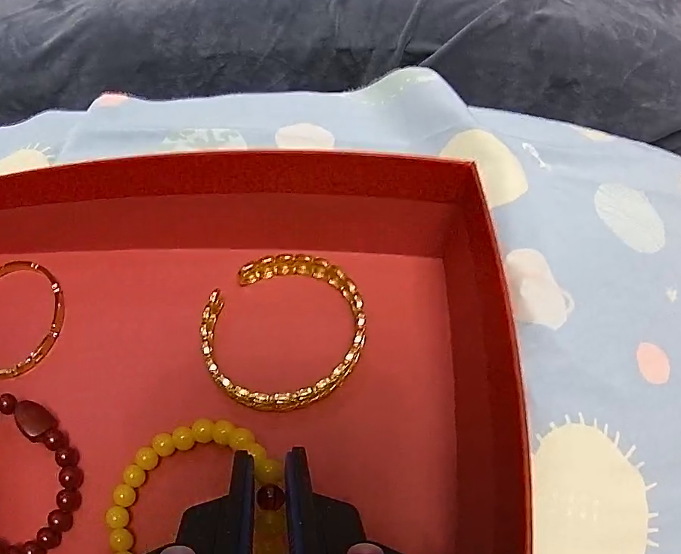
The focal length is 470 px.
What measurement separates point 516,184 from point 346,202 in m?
0.082

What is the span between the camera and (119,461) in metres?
0.131

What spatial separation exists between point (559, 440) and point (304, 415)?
87 millimetres

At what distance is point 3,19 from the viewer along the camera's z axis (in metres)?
0.573

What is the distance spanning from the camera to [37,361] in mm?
151

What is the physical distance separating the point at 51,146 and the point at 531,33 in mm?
631

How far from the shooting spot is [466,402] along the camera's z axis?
137mm

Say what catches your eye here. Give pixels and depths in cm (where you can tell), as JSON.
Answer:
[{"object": "dark red bead bracelet", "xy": [25, 486]}, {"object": "yellow bead bracelet", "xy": [154, 462]}, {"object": "thin gold bangle", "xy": [10, 320]}, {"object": "gold chain cuff", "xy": [285, 334]}, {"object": "red box", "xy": [190, 178], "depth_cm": 15.7}]

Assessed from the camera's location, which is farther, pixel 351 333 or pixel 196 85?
pixel 196 85

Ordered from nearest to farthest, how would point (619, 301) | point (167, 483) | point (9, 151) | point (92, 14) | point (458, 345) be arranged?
point (167, 483), point (458, 345), point (619, 301), point (9, 151), point (92, 14)

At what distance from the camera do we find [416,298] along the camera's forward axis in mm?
172

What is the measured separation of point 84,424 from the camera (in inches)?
5.43

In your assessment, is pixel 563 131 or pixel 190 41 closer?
pixel 563 131

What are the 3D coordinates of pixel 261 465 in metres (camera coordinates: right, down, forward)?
(-0.023, 0.056, 0.131)

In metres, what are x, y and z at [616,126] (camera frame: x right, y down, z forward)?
(0.450, -0.257, 0.638)

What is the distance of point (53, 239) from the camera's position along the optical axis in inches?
7.00

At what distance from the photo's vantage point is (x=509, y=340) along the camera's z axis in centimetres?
10.9

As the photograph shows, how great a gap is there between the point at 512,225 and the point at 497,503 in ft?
0.379
